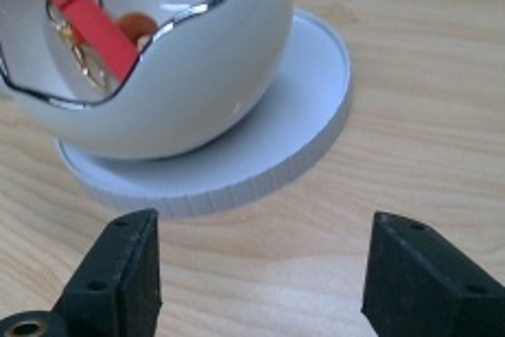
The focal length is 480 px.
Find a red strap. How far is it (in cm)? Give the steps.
Pixel: (97, 29)
Edge pixels: (79, 36), (105, 13)
Size in the image = √((105 − 79)² + (36 − 13)²) = 35 px
Physical size ≈ 1.7 cm
Depth = focal length × physical size / size in the image = 480 × 1.7 / 35 = 23.3 cm
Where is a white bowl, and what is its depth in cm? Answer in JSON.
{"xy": [197, 82], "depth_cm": 17.6}
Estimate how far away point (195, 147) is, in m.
0.215
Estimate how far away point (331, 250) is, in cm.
19.9
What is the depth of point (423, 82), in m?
0.249
